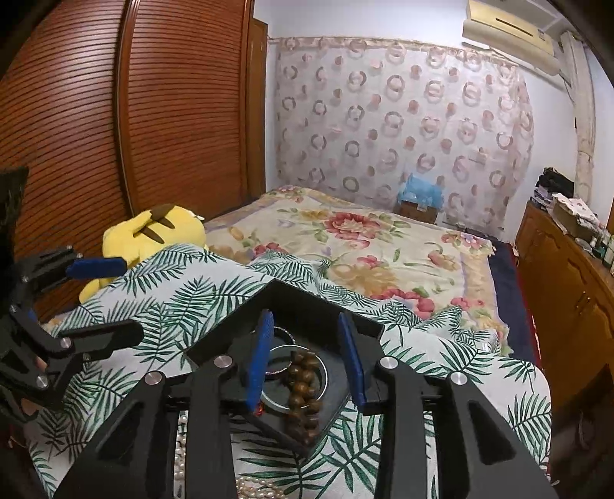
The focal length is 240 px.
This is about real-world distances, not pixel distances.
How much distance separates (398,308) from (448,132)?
5.331 feet

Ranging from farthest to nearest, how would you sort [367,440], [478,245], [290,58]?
[290,58]
[478,245]
[367,440]

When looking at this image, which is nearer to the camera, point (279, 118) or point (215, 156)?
point (215, 156)

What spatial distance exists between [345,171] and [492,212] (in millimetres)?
1341

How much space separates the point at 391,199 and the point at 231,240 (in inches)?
59.55

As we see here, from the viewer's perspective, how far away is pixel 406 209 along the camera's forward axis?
1.653m

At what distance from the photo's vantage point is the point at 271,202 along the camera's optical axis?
4.103 ft

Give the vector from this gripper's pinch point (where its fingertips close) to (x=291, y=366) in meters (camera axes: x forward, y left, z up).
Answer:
(0.076, 0.014, -0.064)

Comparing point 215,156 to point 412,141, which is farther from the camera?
point 412,141

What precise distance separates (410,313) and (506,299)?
1.627 feet

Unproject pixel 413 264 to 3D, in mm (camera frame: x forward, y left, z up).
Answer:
(882, -432, -22)

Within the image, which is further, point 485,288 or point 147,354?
point 485,288

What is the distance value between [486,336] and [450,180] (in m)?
1.517

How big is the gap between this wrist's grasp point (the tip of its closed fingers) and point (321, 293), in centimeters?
57.6

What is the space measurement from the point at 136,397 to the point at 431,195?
1.998 metres

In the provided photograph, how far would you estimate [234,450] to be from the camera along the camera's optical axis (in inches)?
5.73

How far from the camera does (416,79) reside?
129.9 centimetres

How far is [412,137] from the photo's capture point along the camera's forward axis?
1.580 metres

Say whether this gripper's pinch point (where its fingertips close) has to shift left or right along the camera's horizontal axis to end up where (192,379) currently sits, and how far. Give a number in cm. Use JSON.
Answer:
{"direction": "left", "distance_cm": 4.0}

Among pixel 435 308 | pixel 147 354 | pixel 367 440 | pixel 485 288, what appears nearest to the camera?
pixel 367 440

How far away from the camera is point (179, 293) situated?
12.12 inches

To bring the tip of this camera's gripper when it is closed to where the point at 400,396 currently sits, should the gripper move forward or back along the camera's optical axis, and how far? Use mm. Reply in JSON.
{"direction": "back", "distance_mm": 70}

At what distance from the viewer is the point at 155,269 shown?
0.353 metres

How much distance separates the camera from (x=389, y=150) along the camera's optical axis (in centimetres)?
171.2

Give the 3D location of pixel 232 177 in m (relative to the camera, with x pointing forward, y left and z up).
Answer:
(1.209, 0.406, 0.448)

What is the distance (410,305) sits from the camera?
0.660 m

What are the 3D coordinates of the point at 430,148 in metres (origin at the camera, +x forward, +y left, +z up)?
(1.556, -0.996, 0.884)
